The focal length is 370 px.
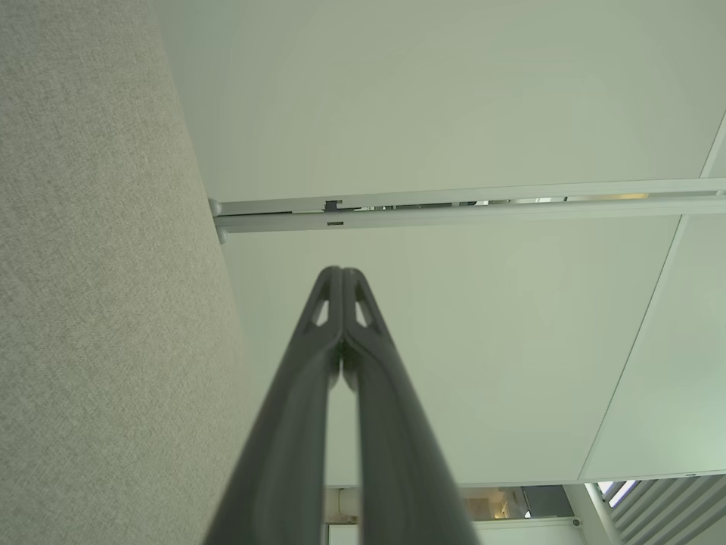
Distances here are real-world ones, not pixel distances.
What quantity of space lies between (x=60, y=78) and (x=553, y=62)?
27.45 inches

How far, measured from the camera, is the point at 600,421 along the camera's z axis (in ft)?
3.553

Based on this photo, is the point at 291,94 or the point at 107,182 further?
the point at 291,94

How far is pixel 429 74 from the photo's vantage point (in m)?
0.650

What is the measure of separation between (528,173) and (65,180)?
2.408 feet

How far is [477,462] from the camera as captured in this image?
46.26 inches

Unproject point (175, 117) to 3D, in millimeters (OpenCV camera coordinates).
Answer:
(-170, -142, 315)

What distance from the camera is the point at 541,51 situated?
2.008ft

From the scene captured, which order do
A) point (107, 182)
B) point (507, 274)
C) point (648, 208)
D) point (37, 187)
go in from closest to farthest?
point (37, 187) → point (107, 182) → point (648, 208) → point (507, 274)

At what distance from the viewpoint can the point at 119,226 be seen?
0.756 feet

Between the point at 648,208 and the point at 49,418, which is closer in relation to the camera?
the point at 49,418

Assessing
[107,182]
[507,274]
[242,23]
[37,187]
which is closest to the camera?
[37,187]

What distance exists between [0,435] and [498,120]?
0.759 m

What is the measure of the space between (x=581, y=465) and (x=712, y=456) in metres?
0.397

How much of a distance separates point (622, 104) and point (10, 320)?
84.9 cm

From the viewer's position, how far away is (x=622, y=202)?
2.321ft

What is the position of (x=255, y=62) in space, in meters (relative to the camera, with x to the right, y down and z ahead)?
(-0.192, -0.380, 0.631)

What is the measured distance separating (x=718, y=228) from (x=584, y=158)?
1.155ft

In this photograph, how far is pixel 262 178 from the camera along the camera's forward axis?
0.742 m

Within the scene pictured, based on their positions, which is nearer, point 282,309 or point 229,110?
point 229,110

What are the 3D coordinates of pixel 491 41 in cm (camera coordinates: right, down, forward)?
(21.5, -38.8, 61.5)

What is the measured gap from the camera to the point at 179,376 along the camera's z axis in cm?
30.5

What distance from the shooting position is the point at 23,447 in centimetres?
15.9
